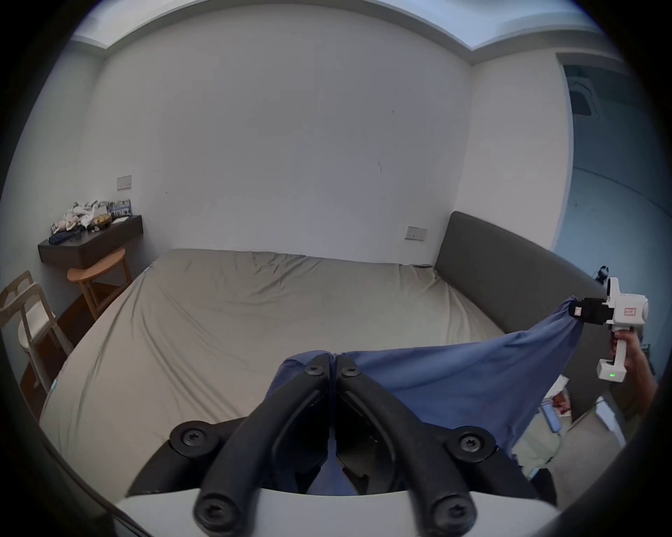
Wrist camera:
Prompt: How far do you reckon the spot at pixel [207, 393] is from the spot at pixel [483, 312]?
A) 428.7 centimeters
B) 241.3 centimeters
C) 76.4 centimeters
D) 135.8 centimeters
Response: D

Prompt: farther from camera: the spot at pixel [209, 398] or the spot at pixel [224, 179]?
A) the spot at pixel [224, 179]
B) the spot at pixel [209, 398]
Response: A

Prompt: Compared to the spot at pixel [207, 393], how much farther from the lens is the spot at pixel [298, 312]?
A) 39.9 centimeters
B) 20.1 centimeters
Response: A

Prompt: What's the depth of the spot at pixel [390, 193] in this frame?
A) 120.7 centimeters
B) 183.3 centimeters
Response: A

Prompt: How far does the spot at pixel [483, 312] lie from the point of view of this shot?
A) 212.1 centimeters
B) 96.7 centimeters
Response: B

Prompt: Using depth, how far is the spot at pixel [350, 343] from the spot at pixel [390, 193]?
A) 97.2 centimeters
B) 178.2 centimeters
C) 326.7 centimeters
Response: A

